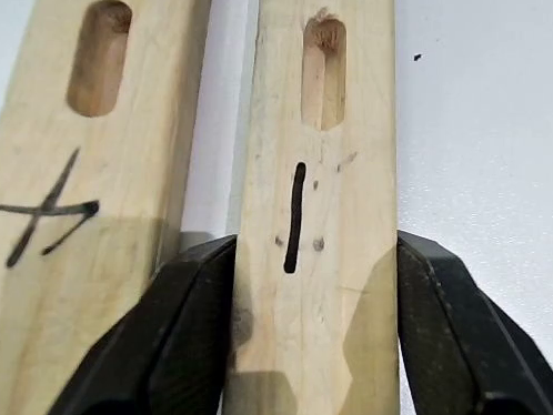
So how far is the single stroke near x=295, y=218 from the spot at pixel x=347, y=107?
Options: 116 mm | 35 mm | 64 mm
35 mm
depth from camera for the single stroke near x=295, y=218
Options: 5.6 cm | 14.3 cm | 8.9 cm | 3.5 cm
8.9 cm
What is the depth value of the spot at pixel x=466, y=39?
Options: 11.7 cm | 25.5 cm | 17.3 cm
11.7 cm
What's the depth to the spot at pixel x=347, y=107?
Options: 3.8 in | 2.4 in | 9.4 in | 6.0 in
3.8 in
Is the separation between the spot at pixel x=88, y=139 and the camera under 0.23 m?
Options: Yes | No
Yes
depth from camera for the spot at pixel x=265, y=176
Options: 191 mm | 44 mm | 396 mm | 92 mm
92 mm
